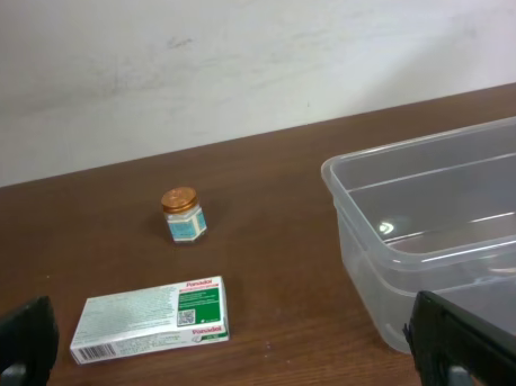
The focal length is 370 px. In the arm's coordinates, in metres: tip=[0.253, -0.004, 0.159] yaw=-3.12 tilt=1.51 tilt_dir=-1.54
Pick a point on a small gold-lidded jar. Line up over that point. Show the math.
Small gold-lidded jar: pixel (181, 206)
Where the gripper would land: below the picture
Gap right in the picture ≈ -0.081 m
Gap up in the picture ≈ 0.259 m
Picture right, in the arm's axes = (cos(yaw), sin(yaw)) = (cos(-3.12), sin(-3.12)) = (-1.000, -0.022)
Picture up, in the arm's axes = (-sin(yaw), cos(yaw)) = (0.022, -1.000)
Move = gap right · picture right + gap up · picture up = -0.081 · (-1.000, -0.022) + 0.259 · (0.022, -1.000) = (0.087, -0.257) m
New position = tip + move = (0.253, -0.004) + (0.087, -0.257) = (0.340, -0.261) m
Distance to move = √(0.087² + (-0.257)²) = 0.271 m
Lined up to begin with (within 0.02 m)? 0.271 ≥ 0.02, so no
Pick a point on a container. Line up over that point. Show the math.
Container: pixel (464, 202)
Where the gripper would land: below the picture
Gap right in the picture ≈ 0.181 m
Gap up in the picture ≈ 0.206 m
Picture right, in the arm's axes = (cos(yaw), sin(yaw)) = (cos(-3.12), sin(-3.12)) = (-1.000, -0.022)
Picture up, in the arm's axes = (-sin(yaw), cos(yaw)) = (0.022, -1.000)
Move = gap right · picture right + gap up · picture up = 0.181 · (-1.000, -0.022) + 0.206 · (0.022, -1.000) = (-0.176, -0.210) m
New position = tip + move = (0.253, -0.004) + (-0.176, -0.210) = (0.077, -0.214) m
Distance to move = √((-0.176)² + (-0.210)²) = 0.274 m
Lined up to begin with (within 0.02 m)? 0.274 ≥ 0.02, so no
